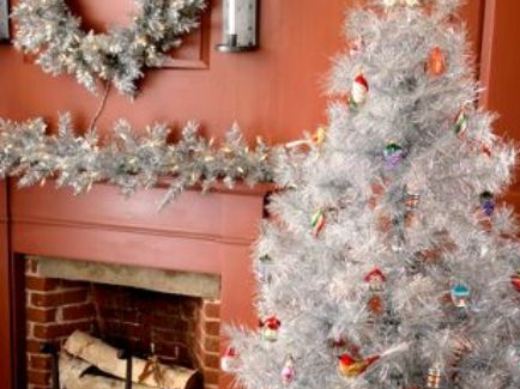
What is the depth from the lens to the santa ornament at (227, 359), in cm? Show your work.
Opposite edges: (229, 346), (226, 373)
True size across the view ~ 7.3 cm
Apparent size = sqrt((229 - 226)**2 + (373 - 346)**2) = 27 px
Focal length ~ 790 px
Depth = focal length * true size / apparent size = 790 * 7.3 / 27 = 213.6 cm
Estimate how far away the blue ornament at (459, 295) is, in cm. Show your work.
Opposite edges: (459, 283), (459, 308)
True size across the view ~ 5.7 cm
Apparent size = 308 - 283 = 25 px
Depth = focal length * true size / apparent size = 790 * 5.7 / 25 = 180.1 cm
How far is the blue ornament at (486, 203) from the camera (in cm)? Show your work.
Opposite edges: (486, 191), (489, 216)
True size across the view ~ 6.3 cm
Apparent size = sqrt((489 - 486)**2 + (216 - 191)**2) = 25 px
Depth = focal length * true size / apparent size = 790 * 6.3 / 25 = 199.1 cm
